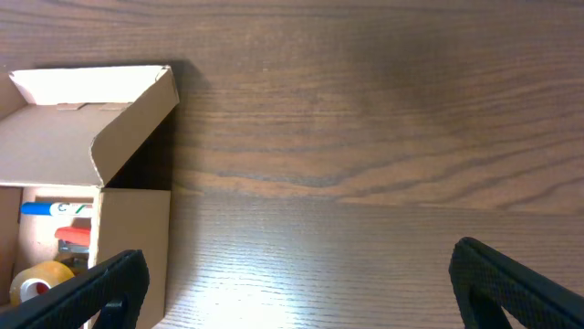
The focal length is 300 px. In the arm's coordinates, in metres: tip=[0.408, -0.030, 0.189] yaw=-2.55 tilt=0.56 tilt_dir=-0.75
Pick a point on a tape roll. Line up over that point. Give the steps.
Tape roll: at (47, 274)
Spot straight below the gripper: (318, 222)
Gap right in the image ≈ -0.265 m
Gap up in the image ≈ -0.053 m
Image right, in the arm's axes = (cos(yaw), sin(yaw)) = (cos(-2.55), sin(-2.55)) = (-0.830, -0.558)
Image up, in the arm's axes = (-sin(yaw), cos(yaw)) = (0.558, -0.830)
Move = gap right · image right + gap up · image up = -0.265 · (-0.830, -0.558) + (-0.053) · (0.558, -0.830) = (0.190, 0.192) m
Target = tip + move = (0.408, -0.030) + (0.190, 0.192) = (0.598, 0.162) m
Length of the move = √(0.190² + 0.192²) = 0.270 m
Lined up before the move (within 0.02 m)? 0.270 ≥ 0.02, so no
